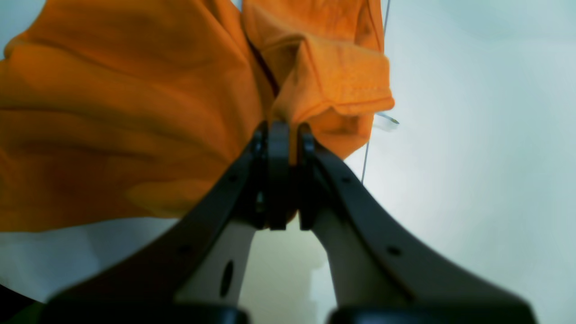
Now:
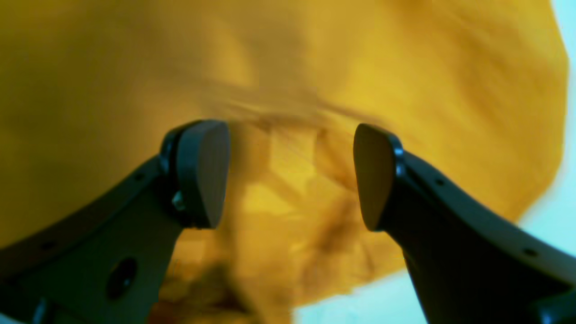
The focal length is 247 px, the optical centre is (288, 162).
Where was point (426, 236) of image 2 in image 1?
on the gripper
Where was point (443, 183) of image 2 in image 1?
on the gripper
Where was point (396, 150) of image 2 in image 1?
on the gripper
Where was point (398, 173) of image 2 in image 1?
on the gripper
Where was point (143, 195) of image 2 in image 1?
on the gripper
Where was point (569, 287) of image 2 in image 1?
on the gripper
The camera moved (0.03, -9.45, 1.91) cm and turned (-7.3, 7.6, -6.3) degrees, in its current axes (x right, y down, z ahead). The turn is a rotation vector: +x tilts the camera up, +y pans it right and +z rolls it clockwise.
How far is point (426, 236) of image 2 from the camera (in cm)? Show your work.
Match in image 1: it moves with the camera, so can't triangulate
Estimated depth ≈ 6.9 cm
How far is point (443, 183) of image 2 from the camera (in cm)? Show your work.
Match in image 1: it moves with the camera, so can't triangulate
Estimated depth ≈ 7.0 cm
